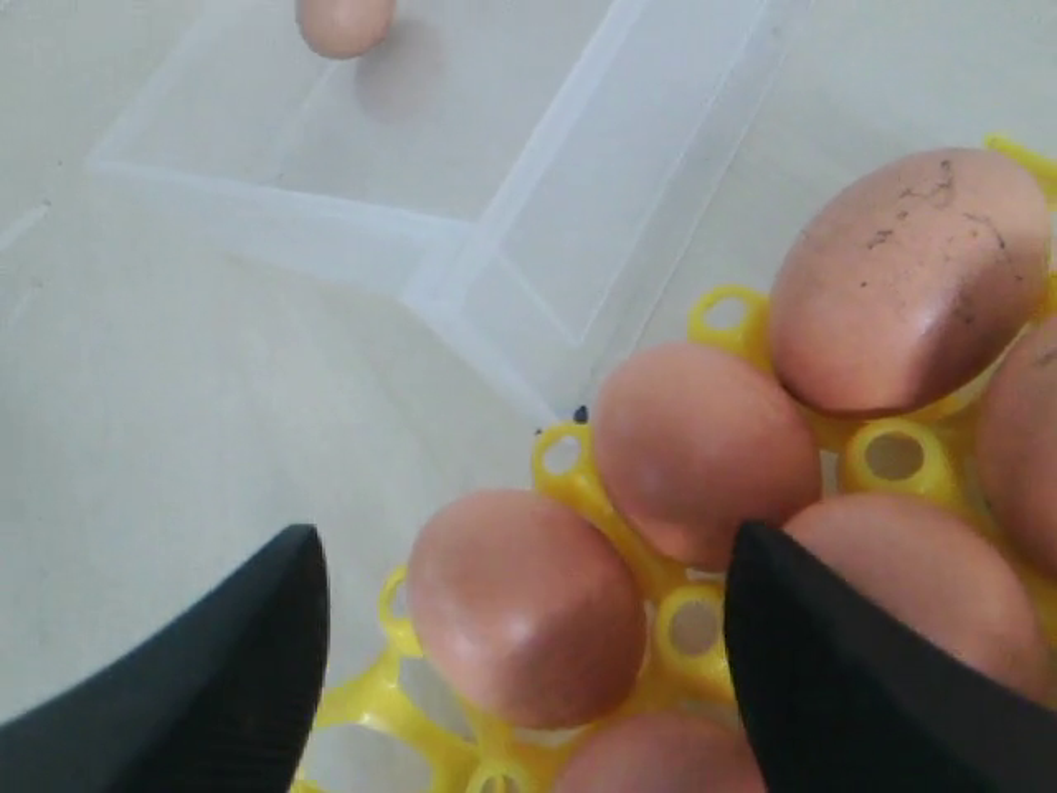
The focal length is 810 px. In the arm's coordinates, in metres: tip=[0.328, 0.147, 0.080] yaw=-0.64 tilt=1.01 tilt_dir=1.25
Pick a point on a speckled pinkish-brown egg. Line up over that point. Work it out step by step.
Speckled pinkish-brown egg: at (526, 603)
Going straight down, the gripper lands at: (613, 644)
Error right in the image: about -0.013 m
Error up in the image: about 0.005 m
Image right, in the arm's axes = (cos(yaw), sin(yaw)) = (cos(-0.64), sin(-0.64)) = (0.802, -0.597)
Image up, in the arm's axes = (-sin(yaw), cos(yaw)) = (0.597, 0.802)
Move = error right * image right + error up * image up = -0.013 * (0.802, -0.597) + 0.005 * (0.597, 0.802) = (-0.007, 0.012) m
Goal = tip + move = (0.328, 0.147) + (-0.007, 0.012) = (0.321, 0.159) m
Distance to move = sqrt((-0.007)^2 + 0.012^2) = 0.014 m
Lined up to begin with (within 0.02 m)? 0.014 < 0.02, so yes
